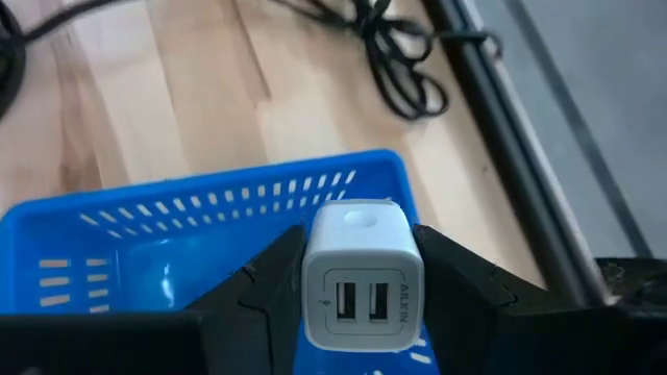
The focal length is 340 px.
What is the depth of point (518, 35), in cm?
123.0
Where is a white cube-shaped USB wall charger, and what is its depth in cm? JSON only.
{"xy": [363, 273], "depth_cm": 7.9}
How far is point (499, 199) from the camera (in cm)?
23.0
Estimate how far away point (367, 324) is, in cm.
8.2
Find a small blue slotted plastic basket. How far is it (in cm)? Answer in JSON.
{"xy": [156, 240], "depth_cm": 17.9}
